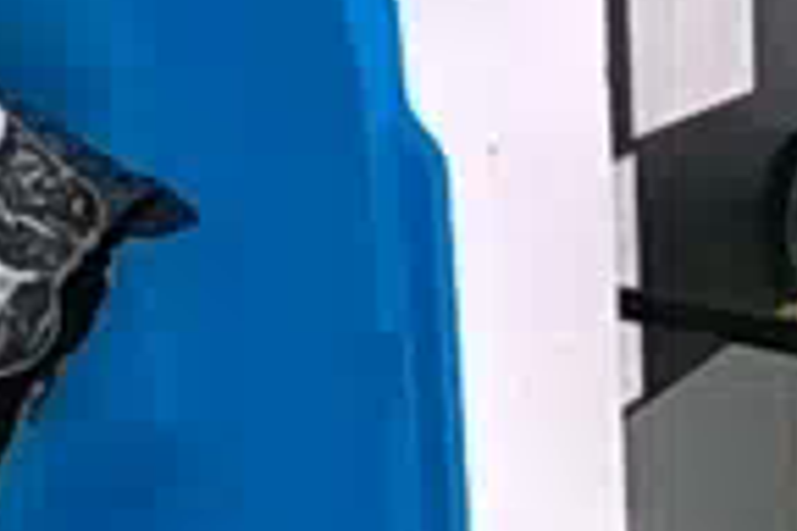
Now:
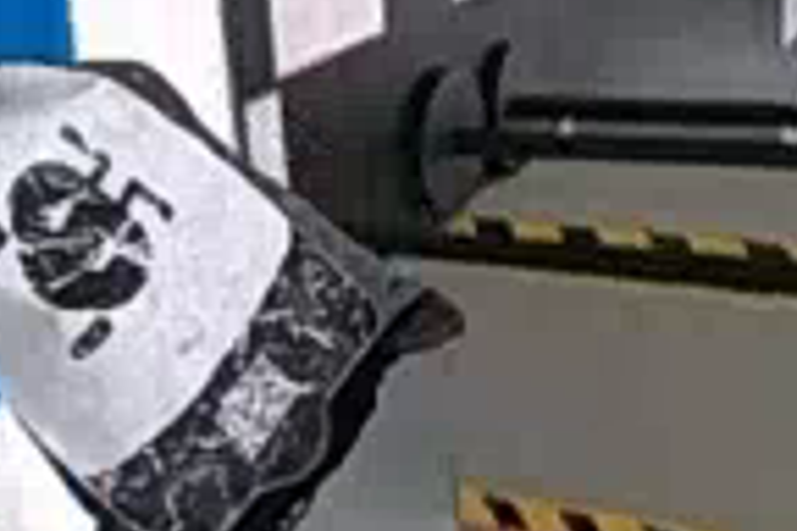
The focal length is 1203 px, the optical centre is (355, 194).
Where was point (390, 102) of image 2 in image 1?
[754, 166]
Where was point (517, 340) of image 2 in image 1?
out of view
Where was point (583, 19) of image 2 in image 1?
out of view
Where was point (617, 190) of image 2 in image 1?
out of view
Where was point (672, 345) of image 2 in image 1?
out of view
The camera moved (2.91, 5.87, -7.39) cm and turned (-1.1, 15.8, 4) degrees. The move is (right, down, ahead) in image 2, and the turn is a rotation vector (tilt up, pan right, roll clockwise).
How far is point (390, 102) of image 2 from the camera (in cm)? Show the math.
In image 1: (754, 166)
Lens distortion: small
With the camera's turn undone = (754, 166) rotated by (1.1, -15.8, -4) degrees = (405, 130)
Shift in y = 130 - 102 = 28 px
Pixels from centre = 130 - 194 = -64 px
Depth = (focal length * move down - pixels from centre * move ahead) / shift = (1203 * 5.87 - (-64) * (-7.39)) / 28 = (7061.61 - 472.96) / 28 = 6588.65 / 28 = 235.3 cm
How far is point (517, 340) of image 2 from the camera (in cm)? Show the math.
In image 1: out of view, so can't triangulate
Estimated depth ~ 258.6 cm
